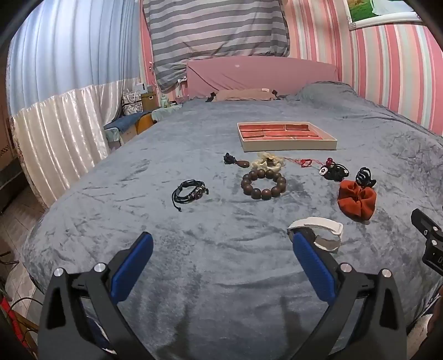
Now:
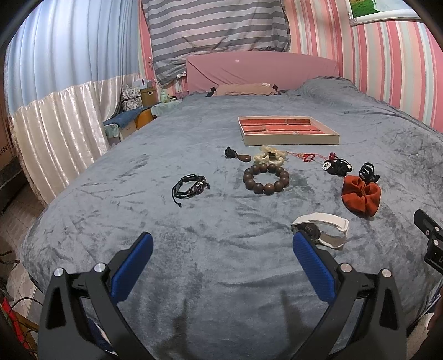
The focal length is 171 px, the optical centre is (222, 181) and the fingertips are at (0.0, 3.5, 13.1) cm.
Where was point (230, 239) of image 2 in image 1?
[227, 242]
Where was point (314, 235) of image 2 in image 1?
[309, 239]
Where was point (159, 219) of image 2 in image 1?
[159, 222]
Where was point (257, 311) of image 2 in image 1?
[253, 310]
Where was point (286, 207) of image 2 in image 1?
[282, 211]
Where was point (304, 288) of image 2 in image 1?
[299, 289]
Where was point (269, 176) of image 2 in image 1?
[266, 182]
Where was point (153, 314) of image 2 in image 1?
[153, 314]
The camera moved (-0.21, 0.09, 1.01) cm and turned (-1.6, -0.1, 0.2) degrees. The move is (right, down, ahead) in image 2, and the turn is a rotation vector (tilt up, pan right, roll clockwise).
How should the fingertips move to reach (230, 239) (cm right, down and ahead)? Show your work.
Same point in image 1: (227, 242)
Lens distortion: small
With the camera's turn undone = (227, 242) rotated by (1.6, 0.1, -0.2) degrees = (227, 237)
Disparity in x = 227 - 230 = -3 px, too small to triangulate
Depth: about 22.8 cm
Right of the camera: about 1.1 cm
Down from the camera: about 8.0 cm
Offset = (right, down, depth) - fingertips = (1.1, 8.0, 22.8) - (0.0, 3.5, 13.1) = (1.1, 4.5, 9.7) cm
Would closing now pinch that exact spot? no
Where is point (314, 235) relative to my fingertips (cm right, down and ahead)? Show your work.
Same point in image 1: (309, 239)
Lens distortion: too large to triangulate
Depth: about 20.5 cm
Right of the camera: about 12.8 cm
Down from the camera: about 7.6 cm
Offset = (right, down, depth) - fingertips = (12.8, 7.6, 20.5) - (0.0, 3.5, 13.1) = (12.8, 4.1, 7.4) cm
Would closing now pinch that exact spot? no
